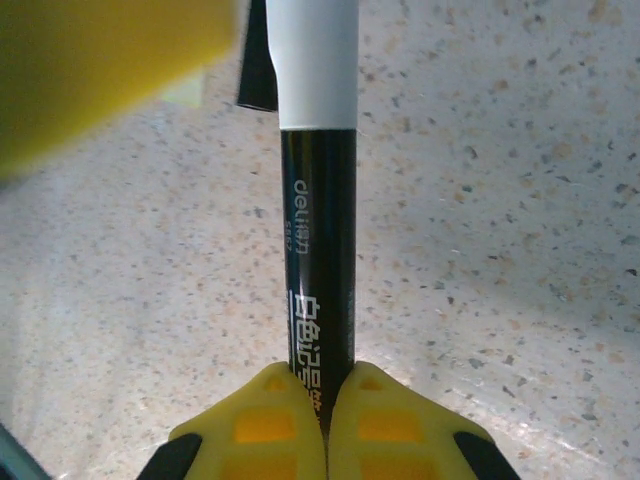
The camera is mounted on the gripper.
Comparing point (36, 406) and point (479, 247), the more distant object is point (36, 406).
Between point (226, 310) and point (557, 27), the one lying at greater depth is point (226, 310).
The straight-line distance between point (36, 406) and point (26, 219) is 151 mm.
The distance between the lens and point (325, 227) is 76 mm.
